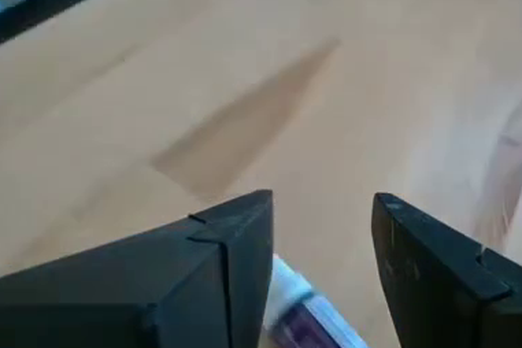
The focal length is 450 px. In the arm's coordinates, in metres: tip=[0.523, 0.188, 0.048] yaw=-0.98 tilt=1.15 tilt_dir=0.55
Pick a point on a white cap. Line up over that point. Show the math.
White cap: at (288, 284)
Where the gripper would land: (312, 272)
Error right in the image ≈ -0.008 m
Error up in the image ≈ -0.004 m
Image right, in the arm's axes = (cos(yaw), sin(yaw)) = (cos(-0.98), sin(-0.98)) = (0.557, -0.830)
Image up, in the arm's axes = (-sin(yaw), cos(yaw)) = (0.830, 0.557)
Move = error right × image right + error up × image up = -0.008 × (0.557, -0.830) + (-0.004) × (0.830, 0.557) = (-0.008, 0.004) m
Goal = tip + move = (0.523, 0.188) + (-0.008, 0.004) = (0.515, 0.192) m
Length of the move = √((-0.008)² + 0.004²) = 0.009 m
Already lined up (within 0.02 m)? 0.009 < 0.02, so yes
